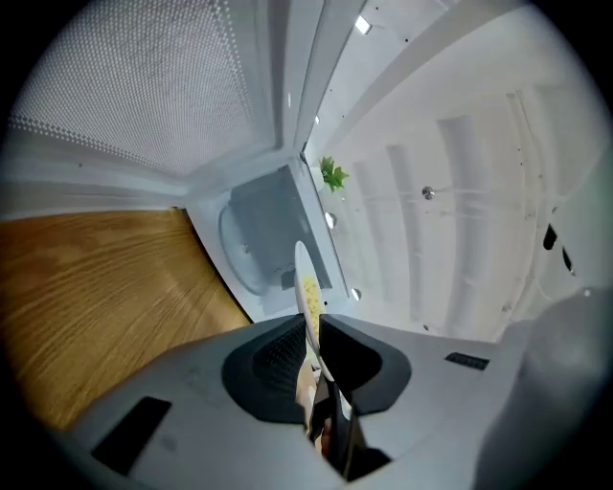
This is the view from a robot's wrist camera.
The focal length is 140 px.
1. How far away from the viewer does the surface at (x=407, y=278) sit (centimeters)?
388.2cm, roughly.
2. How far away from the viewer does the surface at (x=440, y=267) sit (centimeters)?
259.9cm, roughly.
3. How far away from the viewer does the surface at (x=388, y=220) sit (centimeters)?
388.4cm, roughly.
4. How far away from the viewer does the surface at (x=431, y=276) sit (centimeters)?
292.5cm, roughly.
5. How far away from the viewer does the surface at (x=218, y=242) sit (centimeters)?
25.2cm, roughly.
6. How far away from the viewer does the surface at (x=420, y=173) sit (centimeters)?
229.2cm, roughly.
